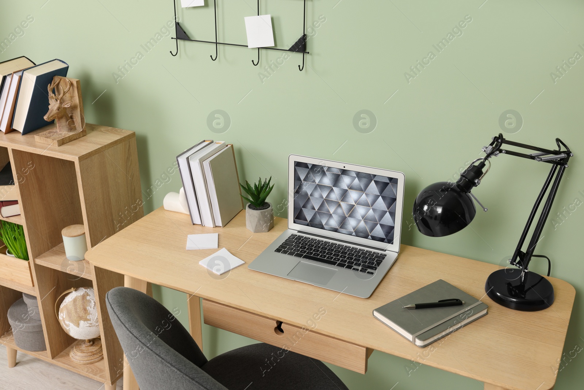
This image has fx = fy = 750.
> Determine whether the black pen at <436, 304> is positioned farther from the camera than the modern laptop at <337, 226>. Return a boolean.
False
> Determine whether the green notebook at <430, 317> is positioned farther from the camera than the spot at pixel <165, 231>. Return a boolean.
False
> Tell me how far into the scene the black desk lamp at <462, 211> sits, measured from the camera.
About 169 centimetres.
